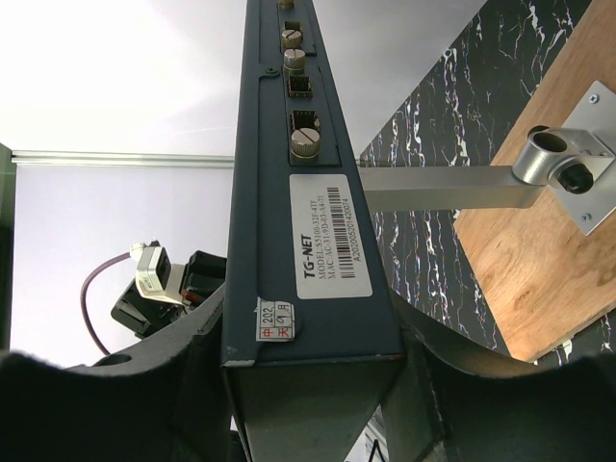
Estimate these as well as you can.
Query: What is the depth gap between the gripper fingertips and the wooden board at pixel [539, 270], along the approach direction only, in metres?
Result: About 0.148 metres.
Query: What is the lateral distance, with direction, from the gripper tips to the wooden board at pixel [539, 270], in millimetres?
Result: 248 millimetres right.
